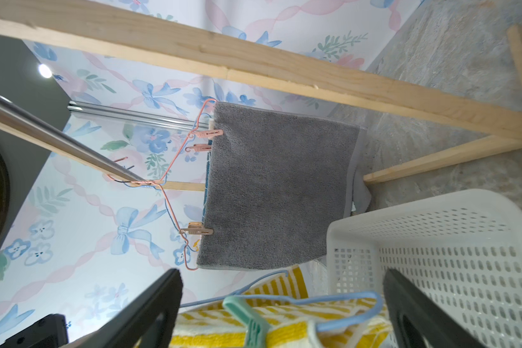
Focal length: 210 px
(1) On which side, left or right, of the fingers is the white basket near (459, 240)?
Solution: right
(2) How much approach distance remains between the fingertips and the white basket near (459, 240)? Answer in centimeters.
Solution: 16.7
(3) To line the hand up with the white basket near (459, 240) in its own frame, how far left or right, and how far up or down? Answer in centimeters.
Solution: 25.4 to the right, 15.1 down
